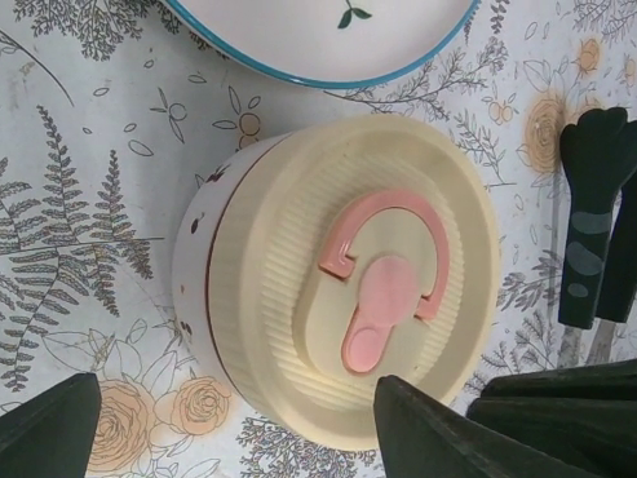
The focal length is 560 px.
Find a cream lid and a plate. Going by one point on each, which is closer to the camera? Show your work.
Cream lid: at (354, 259), depth ≈ 18.3 cm
Plate: at (324, 44), depth ≈ 22.4 cm
Comparison: 18.3 < 22.4
Closer to the camera: cream lid
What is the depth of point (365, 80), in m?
0.223
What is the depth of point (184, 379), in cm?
23.2
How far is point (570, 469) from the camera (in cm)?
8.6
